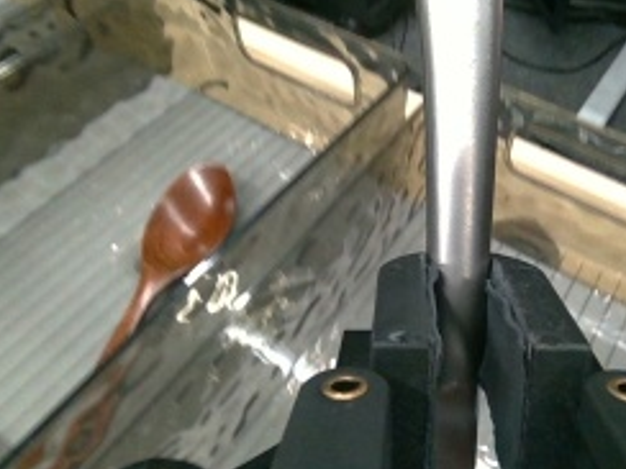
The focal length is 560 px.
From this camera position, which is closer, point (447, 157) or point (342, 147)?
point (447, 157)

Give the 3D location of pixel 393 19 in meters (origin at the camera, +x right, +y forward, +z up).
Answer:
(0.208, 1.411, 0.542)

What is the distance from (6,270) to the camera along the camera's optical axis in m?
0.30

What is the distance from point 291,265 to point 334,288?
42mm

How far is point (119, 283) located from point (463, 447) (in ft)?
0.77

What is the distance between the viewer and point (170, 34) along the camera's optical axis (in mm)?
347

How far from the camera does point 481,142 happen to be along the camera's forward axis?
0.08 m

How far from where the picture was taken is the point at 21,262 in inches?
12.00

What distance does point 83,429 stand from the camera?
0.18 meters

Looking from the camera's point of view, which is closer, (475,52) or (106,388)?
(475,52)

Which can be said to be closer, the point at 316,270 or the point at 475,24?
the point at 475,24

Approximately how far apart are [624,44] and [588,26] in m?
0.11

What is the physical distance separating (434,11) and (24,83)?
0.28 m

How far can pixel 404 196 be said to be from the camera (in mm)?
277

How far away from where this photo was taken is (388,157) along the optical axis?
254mm

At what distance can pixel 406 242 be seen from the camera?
286mm

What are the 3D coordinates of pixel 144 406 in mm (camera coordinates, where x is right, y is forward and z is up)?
(-57, 200, -59)
